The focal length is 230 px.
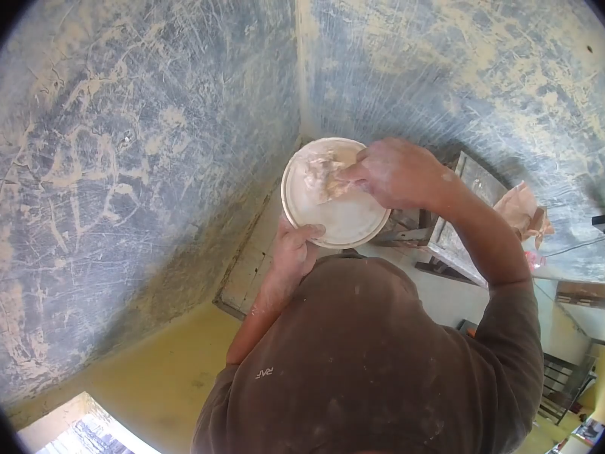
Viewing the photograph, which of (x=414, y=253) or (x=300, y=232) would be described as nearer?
(x=300, y=232)

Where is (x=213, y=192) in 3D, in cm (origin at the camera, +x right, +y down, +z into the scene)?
(-30.1, -11.7, 73.6)

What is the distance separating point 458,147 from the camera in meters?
0.781

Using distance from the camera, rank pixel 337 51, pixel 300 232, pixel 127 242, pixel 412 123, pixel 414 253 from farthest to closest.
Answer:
1. pixel 414 253
2. pixel 412 123
3. pixel 337 51
4. pixel 127 242
5. pixel 300 232

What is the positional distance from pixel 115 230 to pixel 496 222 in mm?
647

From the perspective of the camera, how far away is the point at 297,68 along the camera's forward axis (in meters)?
0.778

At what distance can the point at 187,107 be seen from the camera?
403 mm

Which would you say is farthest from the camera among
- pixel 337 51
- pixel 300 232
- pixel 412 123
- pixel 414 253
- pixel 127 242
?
pixel 414 253

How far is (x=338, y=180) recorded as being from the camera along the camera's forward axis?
0.337 metres

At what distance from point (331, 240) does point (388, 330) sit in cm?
16.4

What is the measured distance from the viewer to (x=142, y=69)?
235 mm

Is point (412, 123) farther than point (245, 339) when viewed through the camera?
Yes

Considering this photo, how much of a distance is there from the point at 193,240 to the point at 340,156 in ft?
2.062

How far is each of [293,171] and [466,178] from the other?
2.169 feet

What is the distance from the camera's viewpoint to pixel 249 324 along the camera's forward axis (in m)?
0.372

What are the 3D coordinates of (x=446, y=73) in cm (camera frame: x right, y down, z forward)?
(42.1, -45.7, 47.7)

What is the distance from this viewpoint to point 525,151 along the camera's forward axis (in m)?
0.503

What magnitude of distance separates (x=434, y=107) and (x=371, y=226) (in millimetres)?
628

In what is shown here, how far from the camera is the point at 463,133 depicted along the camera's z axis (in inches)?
26.70

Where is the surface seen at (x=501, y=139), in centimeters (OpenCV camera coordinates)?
(70.3, -31.2, 55.2)

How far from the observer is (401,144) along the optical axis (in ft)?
0.819

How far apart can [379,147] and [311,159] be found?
0.444ft

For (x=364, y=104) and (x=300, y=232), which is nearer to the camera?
(x=300, y=232)
